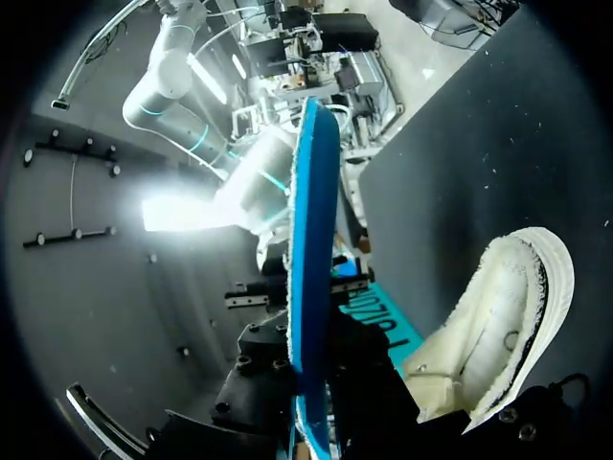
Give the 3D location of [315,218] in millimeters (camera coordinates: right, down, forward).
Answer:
(1, -5, 62)

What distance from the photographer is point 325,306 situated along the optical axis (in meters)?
0.069

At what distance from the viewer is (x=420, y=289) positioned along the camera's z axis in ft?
1.003

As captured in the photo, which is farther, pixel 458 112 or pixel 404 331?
pixel 404 331

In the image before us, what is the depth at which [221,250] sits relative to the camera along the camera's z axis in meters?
4.127

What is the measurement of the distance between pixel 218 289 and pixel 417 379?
438.6cm

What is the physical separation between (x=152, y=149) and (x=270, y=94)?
209.8 cm

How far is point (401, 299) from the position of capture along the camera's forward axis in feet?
1.336

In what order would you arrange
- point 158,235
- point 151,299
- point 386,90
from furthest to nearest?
point 158,235
point 151,299
point 386,90

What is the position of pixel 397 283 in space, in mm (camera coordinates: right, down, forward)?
(196, 110, 431)

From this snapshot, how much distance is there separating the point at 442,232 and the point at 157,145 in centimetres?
354.3

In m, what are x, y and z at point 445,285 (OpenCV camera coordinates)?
(0.179, 0.066, 0.222)

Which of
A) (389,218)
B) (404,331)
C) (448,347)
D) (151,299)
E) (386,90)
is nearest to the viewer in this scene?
(448,347)

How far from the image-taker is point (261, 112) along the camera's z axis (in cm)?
154.5

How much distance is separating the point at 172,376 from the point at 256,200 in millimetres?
3587

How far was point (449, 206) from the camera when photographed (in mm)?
191

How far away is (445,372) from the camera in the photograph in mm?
123

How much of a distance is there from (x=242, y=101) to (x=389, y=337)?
6453mm

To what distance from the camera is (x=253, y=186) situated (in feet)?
0.954

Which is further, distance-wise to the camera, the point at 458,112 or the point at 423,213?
the point at 423,213

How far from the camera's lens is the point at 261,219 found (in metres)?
0.320

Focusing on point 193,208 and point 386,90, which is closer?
point 386,90

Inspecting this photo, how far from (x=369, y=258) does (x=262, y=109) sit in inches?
60.68
